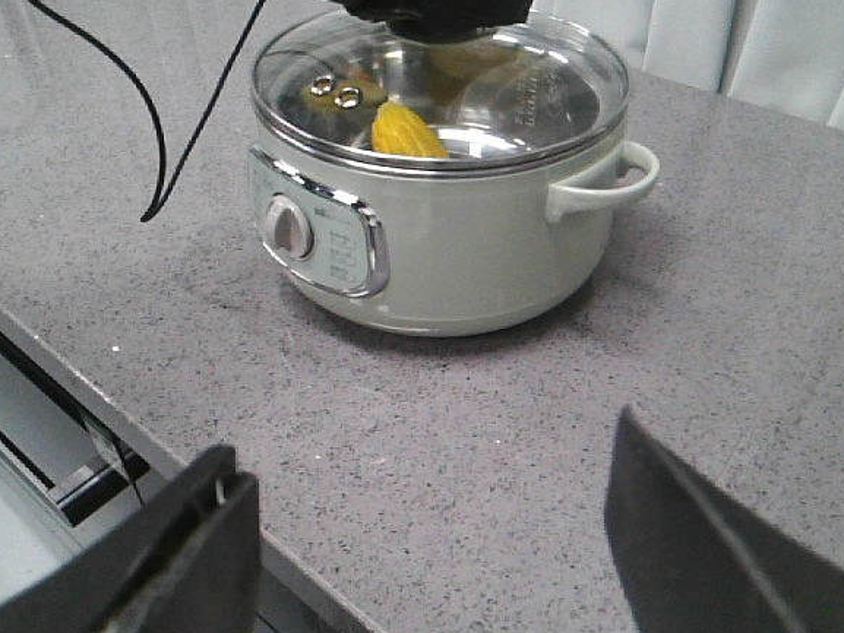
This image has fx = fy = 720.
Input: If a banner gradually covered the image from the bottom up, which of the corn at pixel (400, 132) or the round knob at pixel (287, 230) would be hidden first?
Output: The round knob.
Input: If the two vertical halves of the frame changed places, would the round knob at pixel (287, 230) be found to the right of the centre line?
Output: Yes.
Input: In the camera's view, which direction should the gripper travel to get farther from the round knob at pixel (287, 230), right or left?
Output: Right.
